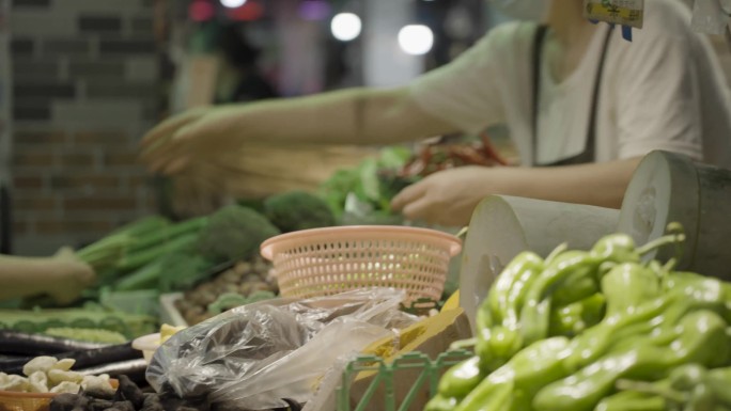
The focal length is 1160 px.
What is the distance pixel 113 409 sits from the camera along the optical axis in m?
2.46

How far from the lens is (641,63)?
14.1ft

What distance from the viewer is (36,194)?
6.59 m

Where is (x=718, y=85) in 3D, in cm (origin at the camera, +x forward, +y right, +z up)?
(422, 128, 43)

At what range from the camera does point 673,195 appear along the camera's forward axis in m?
2.10

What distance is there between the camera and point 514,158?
5.08 m

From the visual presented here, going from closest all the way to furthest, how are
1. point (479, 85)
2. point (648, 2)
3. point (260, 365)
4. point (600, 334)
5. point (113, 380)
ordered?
point (600, 334) < point (260, 365) < point (113, 380) < point (648, 2) < point (479, 85)

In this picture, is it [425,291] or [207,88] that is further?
[207,88]

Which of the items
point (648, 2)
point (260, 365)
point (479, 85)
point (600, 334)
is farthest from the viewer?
point (479, 85)

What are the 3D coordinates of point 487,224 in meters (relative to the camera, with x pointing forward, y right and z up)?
(2.36, 0.25, -0.04)

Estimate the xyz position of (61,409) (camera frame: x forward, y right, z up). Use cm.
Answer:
(255, -67, -45)

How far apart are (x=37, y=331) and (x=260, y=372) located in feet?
7.29

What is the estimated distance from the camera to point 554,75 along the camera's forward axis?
15.8ft

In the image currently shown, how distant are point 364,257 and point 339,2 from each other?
3105 millimetres

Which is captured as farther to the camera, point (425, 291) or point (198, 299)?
point (198, 299)

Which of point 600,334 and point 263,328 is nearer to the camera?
point 600,334

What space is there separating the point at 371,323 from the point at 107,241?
3435 millimetres

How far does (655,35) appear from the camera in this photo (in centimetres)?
426

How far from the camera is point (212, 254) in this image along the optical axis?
5.26m

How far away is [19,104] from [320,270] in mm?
4022

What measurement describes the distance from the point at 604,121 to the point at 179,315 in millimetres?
1838

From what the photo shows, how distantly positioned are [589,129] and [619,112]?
183mm

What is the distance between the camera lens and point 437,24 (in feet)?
18.6
